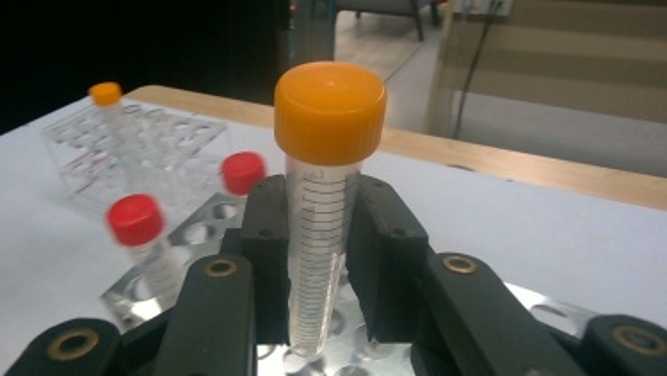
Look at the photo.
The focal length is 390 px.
Which direction, left or right as seen by the camera, moves the red screw cap seen at (134,214) horizontally farther from the orange-capped tube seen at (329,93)? Answer in JSON. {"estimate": "left"}
In Hebrew reading order, which of the red screw cap seen at (134,214) or the orange-capped tube would be read first? Answer in JSON. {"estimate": "the orange-capped tube"}
